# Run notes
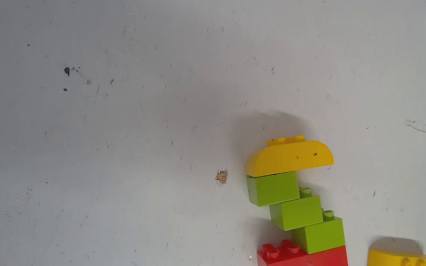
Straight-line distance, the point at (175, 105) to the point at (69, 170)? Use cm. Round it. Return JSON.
{"answer_cm": 9}
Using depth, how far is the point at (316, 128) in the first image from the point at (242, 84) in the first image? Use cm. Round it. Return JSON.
{"answer_cm": 8}
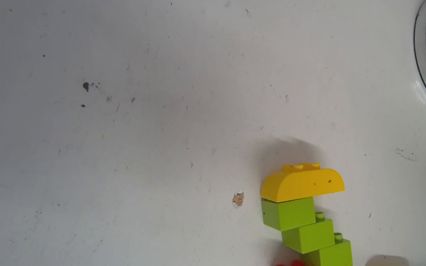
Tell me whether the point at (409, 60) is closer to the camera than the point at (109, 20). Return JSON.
{"answer": false}
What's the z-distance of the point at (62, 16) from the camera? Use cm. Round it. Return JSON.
{"answer_cm": 20}
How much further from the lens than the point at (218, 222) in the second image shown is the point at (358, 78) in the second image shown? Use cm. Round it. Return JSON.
{"answer_cm": 6}
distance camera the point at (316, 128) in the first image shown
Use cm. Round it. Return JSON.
{"answer_cm": 22}
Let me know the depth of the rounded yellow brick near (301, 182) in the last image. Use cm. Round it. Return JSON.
{"answer_cm": 18}
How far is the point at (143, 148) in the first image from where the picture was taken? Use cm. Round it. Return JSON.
{"answer_cm": 20}
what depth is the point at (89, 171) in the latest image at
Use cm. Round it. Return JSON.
{"answer_cm": 18}
